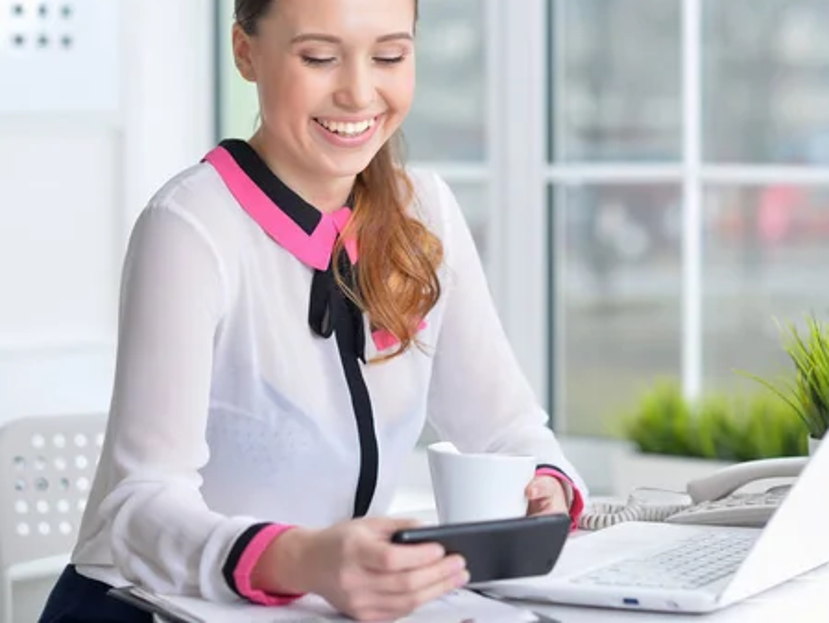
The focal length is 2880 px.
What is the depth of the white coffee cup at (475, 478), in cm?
234.1
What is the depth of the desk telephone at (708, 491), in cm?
262.1
